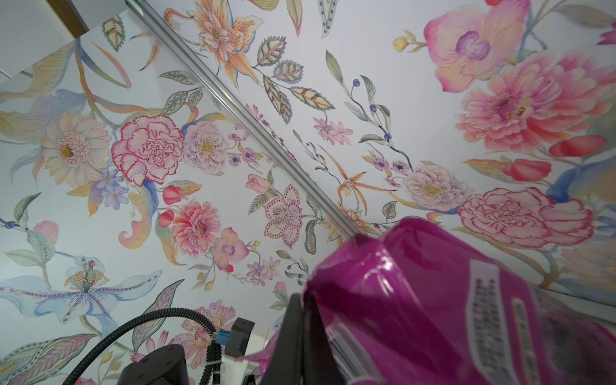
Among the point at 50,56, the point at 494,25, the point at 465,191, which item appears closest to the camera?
the point at 494,25

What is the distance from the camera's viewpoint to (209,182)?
0.585 metres

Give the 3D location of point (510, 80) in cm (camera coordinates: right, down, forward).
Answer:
(22.1, -10.0, 22.5)

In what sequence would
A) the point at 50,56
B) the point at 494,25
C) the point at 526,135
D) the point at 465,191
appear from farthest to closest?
the point at 50,56
the point at 465,191
the point at 526,135
the point at 494,25

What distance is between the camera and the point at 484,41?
216 millimetres

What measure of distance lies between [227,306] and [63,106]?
58.0 centimetres

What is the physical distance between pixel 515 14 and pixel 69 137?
0.749 metres

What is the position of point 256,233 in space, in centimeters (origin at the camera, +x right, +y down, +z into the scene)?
(-12.8, 14.0, 63.2)

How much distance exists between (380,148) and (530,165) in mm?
202

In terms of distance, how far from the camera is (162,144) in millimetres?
543

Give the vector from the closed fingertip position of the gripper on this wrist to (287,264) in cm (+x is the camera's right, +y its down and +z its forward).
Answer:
(-3.7, 18.7, 57.3)

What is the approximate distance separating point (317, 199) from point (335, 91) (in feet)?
1.264

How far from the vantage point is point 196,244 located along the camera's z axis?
1.846 ft

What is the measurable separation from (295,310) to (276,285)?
0.622m

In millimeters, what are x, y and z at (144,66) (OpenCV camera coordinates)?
(-390, -271, 538)

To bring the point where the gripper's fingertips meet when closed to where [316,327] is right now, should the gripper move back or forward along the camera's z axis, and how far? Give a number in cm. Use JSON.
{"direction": "back", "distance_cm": 2.3}

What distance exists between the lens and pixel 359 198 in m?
0.592

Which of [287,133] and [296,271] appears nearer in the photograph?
[287,133]

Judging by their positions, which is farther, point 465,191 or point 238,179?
point 238,179

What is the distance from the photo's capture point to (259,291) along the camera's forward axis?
0.625 meters

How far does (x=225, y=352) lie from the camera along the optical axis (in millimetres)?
260

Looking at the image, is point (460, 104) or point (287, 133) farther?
point (287, 133)

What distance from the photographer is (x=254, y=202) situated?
0.634 metres

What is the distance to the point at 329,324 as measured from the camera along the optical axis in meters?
0.091

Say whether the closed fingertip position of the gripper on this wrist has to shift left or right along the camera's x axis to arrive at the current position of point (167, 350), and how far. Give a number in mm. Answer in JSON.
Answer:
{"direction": "left", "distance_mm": 164}

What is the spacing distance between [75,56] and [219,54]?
0.315m

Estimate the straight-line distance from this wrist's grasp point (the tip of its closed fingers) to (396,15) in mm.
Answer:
296
